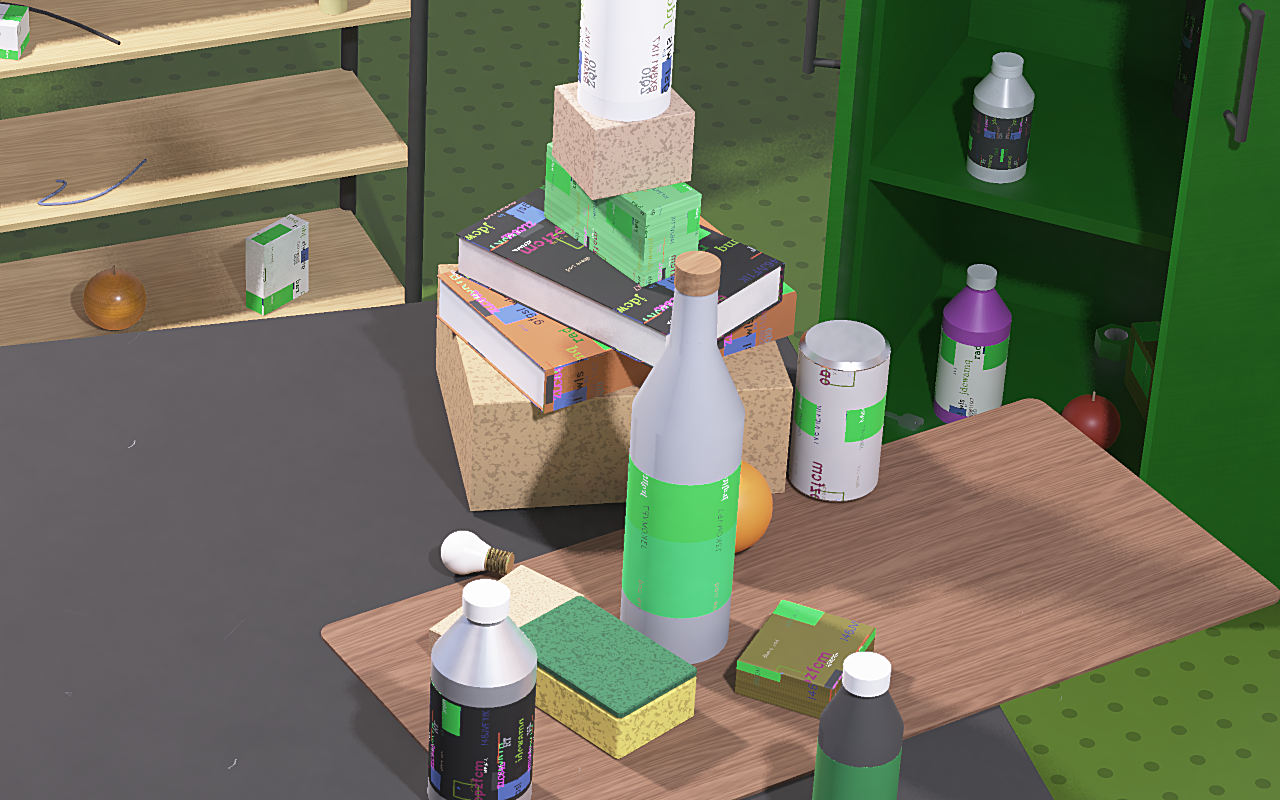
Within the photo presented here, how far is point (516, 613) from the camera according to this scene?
9.180 ft

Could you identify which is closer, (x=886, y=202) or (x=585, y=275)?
(x=585, y=275)

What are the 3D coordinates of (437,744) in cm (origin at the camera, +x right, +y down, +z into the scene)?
(-13.1, 22.2, 262.1)

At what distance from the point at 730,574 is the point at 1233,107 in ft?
3.327

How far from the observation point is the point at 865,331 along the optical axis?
9.651 feet

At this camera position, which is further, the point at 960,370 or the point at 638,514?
the point at 960,370

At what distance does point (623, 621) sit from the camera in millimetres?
2807

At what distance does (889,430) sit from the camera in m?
4.147

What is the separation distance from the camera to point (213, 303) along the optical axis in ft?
14.121

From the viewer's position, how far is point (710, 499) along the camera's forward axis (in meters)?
2.725

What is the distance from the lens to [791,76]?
4807 mm

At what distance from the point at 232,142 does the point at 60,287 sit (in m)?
0.253

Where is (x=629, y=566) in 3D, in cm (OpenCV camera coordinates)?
(-0.7, 11.4, 277.6)

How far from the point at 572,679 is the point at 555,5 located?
2319mm

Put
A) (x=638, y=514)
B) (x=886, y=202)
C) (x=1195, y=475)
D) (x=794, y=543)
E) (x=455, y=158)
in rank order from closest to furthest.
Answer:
(x=638, y=514)
(x=794, y=543)
(x=1195, y=475)
(x=886, y=202)
(x=455, y=158)

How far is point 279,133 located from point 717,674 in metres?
1.605

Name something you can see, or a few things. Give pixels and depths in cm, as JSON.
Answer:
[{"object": "bulb", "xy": [473, 555], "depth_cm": 285.6}, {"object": "sponge", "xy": [607, 677], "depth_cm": 271.3}]

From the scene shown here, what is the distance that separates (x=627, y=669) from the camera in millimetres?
2721
